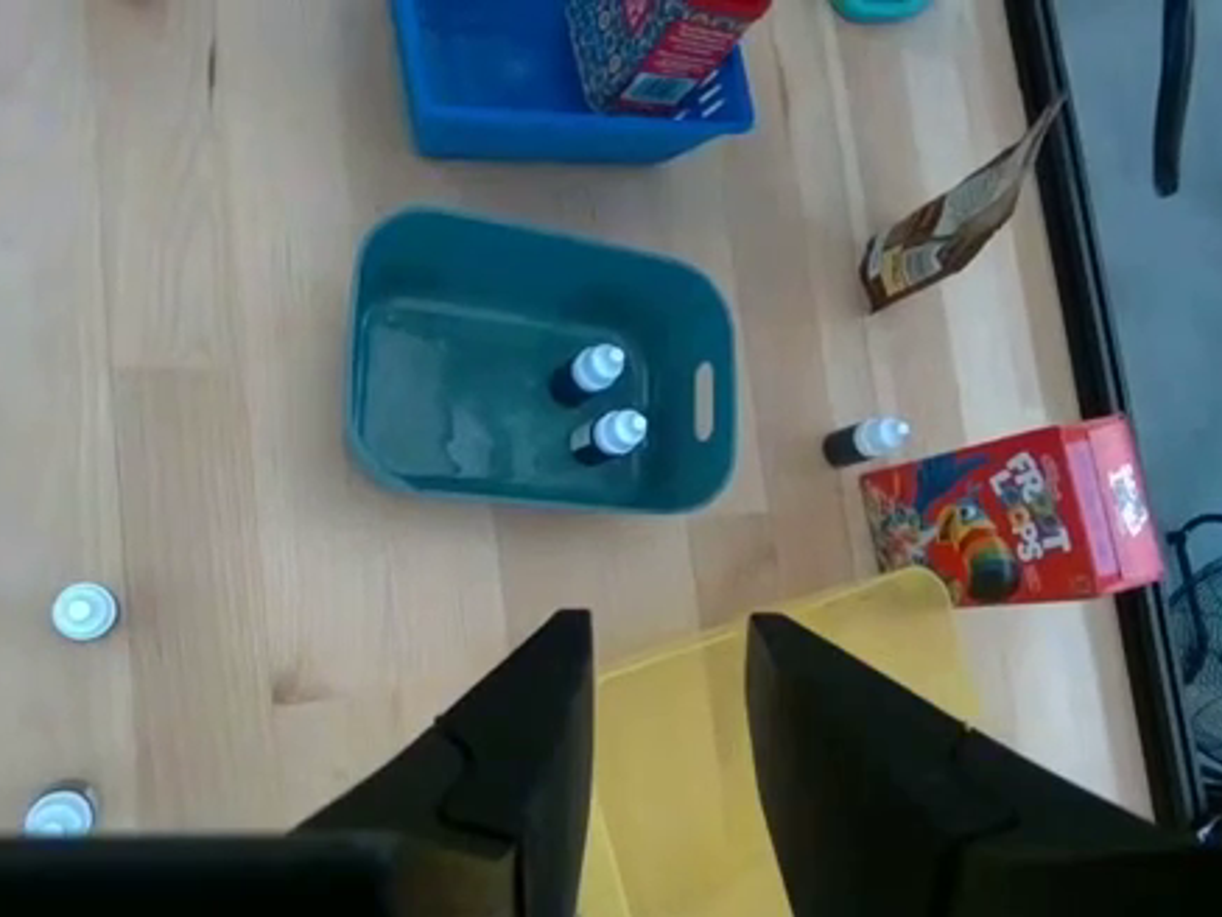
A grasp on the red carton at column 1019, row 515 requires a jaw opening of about 2.7 inches.
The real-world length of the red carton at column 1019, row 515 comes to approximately 4.8 inches.
